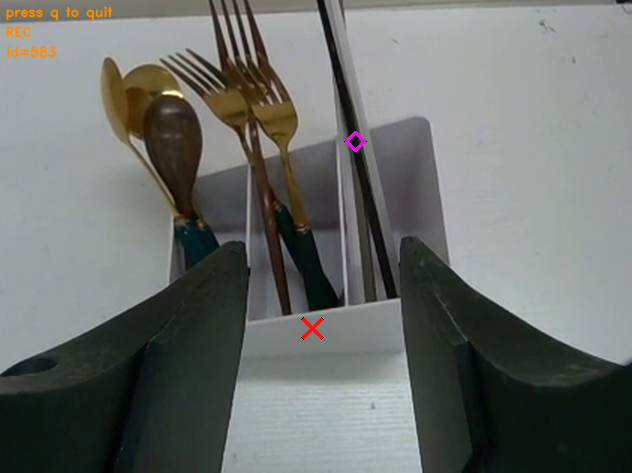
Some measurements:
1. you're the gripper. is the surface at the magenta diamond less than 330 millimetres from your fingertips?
yes
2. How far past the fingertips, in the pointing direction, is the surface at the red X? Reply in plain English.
Something like 54 millimetres.
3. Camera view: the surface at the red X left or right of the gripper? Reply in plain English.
The answer is left.
